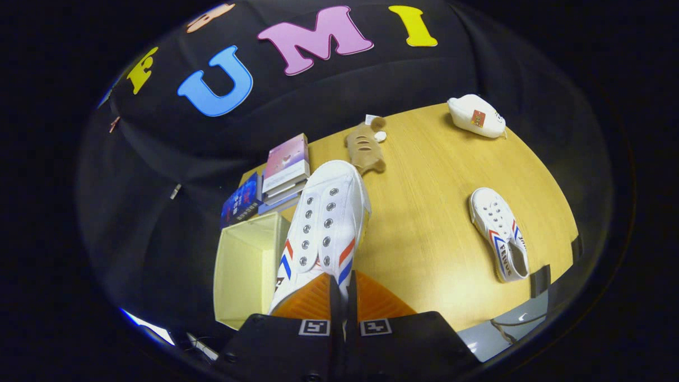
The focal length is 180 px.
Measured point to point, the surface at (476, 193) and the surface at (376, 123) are thirty-nine centimetres apart.
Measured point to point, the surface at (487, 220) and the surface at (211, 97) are ninety-eight centimetres apart.
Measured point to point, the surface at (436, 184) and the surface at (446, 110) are forty-three centimetres apart.
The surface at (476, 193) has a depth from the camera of thirty-one centimetres.
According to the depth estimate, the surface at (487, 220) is twenty-six centimetres from the camera.
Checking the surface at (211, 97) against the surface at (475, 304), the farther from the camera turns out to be the surface at (211, 97).
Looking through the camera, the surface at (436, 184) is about forty-one centimetres away.
